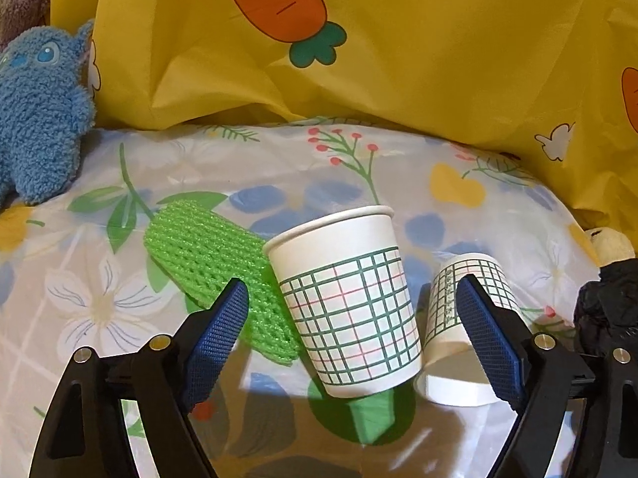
Q1. Check which of the upright checked paper cup and the yellow carrot curtain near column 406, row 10 is farther from the camera.
A1. The yellow carrot curtain.

Q2. Jaw opening for the upright checked paper cup? In inches, please. No need to be exact. Write numbers in words.
A2. Two inches.

